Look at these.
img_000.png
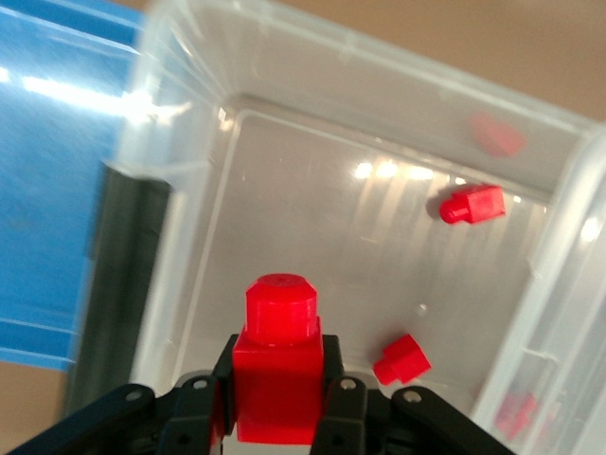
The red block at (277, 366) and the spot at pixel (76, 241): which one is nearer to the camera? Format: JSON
{"value": "red block at (277, 366)"}
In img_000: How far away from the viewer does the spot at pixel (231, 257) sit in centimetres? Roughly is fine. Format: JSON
{"value_cm": 38}
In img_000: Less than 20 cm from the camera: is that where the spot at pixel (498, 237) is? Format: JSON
{"value": false}
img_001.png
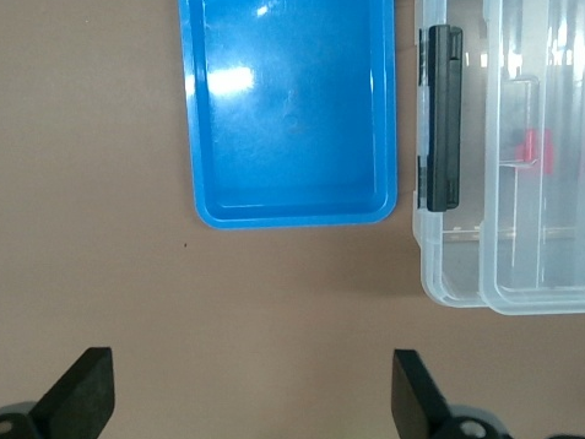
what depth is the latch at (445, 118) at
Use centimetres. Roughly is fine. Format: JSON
{"value_cm": 46}
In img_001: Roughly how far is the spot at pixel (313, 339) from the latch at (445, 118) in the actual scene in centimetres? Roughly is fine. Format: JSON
{"value_cm": 38}
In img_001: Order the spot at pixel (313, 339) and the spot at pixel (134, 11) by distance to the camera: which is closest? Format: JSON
{"value": "spot at pixel (134, 11)"}
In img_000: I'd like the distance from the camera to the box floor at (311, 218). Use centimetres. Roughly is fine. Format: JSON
{"value_cm": 38}
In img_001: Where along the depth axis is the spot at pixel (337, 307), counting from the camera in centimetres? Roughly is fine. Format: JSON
{"value_cm": 68}
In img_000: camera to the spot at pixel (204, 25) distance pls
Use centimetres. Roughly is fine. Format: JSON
{"value_cm": 19}
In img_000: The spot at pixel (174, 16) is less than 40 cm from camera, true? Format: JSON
{"value": true}
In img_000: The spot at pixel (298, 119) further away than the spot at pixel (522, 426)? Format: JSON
{"value": true}
